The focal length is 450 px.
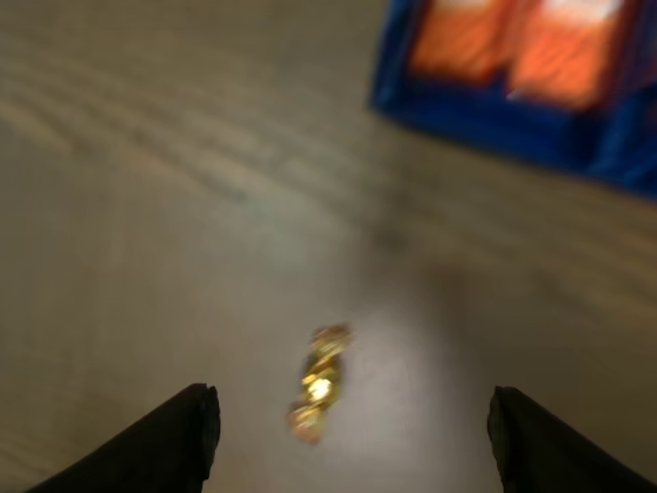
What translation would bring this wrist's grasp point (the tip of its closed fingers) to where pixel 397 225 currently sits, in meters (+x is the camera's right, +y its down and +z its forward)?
(0.027, -0.042, 0.121)

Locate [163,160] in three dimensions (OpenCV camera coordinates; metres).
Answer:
(-0.083, -0.043, 0.232)

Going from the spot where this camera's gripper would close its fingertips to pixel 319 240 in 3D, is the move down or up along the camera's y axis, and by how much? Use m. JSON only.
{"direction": "up", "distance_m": 0.035}

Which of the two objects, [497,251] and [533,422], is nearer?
[533,422]

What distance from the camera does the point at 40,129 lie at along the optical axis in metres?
0.239

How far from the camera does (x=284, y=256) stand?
0.749 feet

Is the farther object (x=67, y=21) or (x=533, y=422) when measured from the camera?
(x=67, y=21)

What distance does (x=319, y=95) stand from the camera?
220 millimetres

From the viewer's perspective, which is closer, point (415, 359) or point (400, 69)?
point (400, 69)

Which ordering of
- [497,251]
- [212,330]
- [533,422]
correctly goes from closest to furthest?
[533,422]
[497,251]
[212,330]

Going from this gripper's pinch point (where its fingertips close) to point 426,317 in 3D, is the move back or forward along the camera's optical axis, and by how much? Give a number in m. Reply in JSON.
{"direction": "forward", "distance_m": 0.123}

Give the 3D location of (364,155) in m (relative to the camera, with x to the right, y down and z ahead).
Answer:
(0.018, -0.044, 0.219)

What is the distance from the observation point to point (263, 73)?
0.222 m

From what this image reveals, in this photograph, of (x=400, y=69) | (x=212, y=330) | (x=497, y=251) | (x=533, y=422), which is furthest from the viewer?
(x=212, y=330)

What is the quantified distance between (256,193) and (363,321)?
0.083m

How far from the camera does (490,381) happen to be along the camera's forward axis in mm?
220

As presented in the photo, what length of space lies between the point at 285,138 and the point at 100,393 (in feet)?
0.551

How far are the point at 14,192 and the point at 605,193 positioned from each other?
0.299m

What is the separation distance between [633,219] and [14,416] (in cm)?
33.9

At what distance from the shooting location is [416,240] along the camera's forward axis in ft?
0.719

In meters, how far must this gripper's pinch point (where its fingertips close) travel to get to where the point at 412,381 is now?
0.136

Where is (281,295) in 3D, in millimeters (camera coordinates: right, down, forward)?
(-24, 25, 230)

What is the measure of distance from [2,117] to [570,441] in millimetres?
286

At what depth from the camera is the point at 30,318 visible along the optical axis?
24.9 centimetres

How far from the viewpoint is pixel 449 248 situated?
0.217m

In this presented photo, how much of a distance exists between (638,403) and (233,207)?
22.6 centimetres

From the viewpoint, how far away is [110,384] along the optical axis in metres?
0.246
